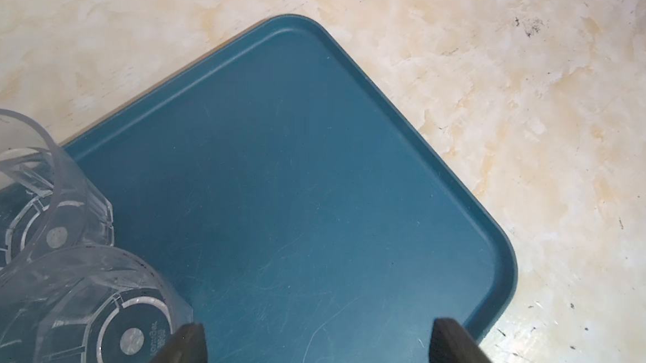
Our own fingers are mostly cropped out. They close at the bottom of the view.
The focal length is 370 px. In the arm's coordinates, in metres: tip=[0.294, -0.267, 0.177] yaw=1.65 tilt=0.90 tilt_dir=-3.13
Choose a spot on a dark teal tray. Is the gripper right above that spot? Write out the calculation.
Dark teal tray: at (277, 188)
Spot straight below the gripper: (288, 327)
Gap right in the image ≈ -0.010 m
Gap up in the image ≈ 0.085 m
Image right, in the arm's axes = (cos(yaw), sin(yaw)) = (cos(1.65), sin(1.65)) = (-0.079, 0.997)
Image up, in the arm's axes = (-sin(yaw), cos(yaw)) = (-0.997, -0.079)
Move = gap right × image right + gap up × image up = -0.010 × (-0.079, 0.997) + 0.085 × (-0.997, -0.079) = (-0.084, -0.017) m
Target = tip + move = (0.294, -0.267) + (-0.084, -0.017) = (0.210, -0.284) m
Distance to move = √((-0.084)² + (-0.017)²) = 0.086 m
Lined up (within 0.02 m)? 0.086 ≥ 0.02, so no
